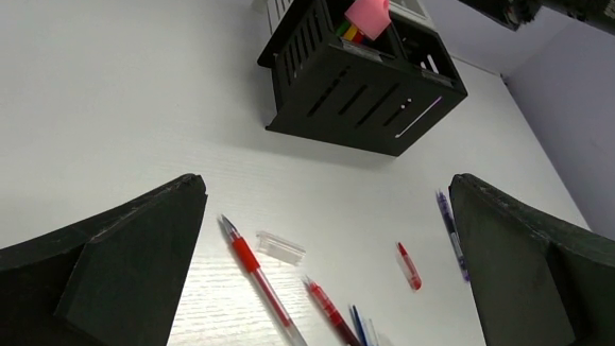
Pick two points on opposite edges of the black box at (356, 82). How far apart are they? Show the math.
Physical size ≈ 21.7 cm
Edges: (267, 42), (438, 120)
Size in pixels = √((438 − 267)² + (120 − 42)²) = 188 px
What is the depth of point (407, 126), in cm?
48.7
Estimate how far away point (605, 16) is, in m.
0.36
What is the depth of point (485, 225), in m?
0.12
